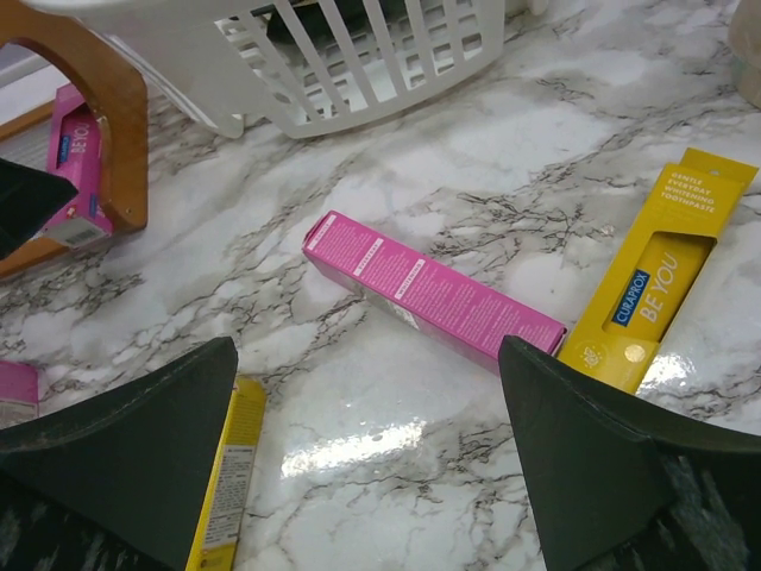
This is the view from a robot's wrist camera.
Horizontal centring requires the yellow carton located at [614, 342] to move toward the left.
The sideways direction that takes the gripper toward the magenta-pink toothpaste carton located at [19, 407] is left.
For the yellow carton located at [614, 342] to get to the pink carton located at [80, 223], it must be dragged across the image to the left.
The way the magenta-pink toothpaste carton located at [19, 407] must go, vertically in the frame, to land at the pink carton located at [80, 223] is up.
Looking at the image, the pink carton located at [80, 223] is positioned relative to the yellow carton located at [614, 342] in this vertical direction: up.
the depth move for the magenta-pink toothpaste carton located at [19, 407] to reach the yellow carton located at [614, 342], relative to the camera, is closer
